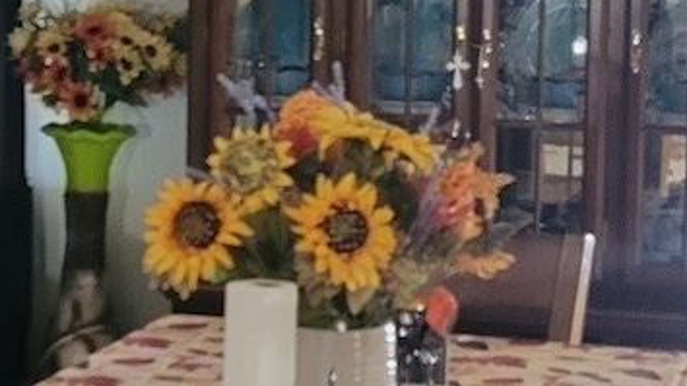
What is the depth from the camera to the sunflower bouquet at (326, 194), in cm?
205.5
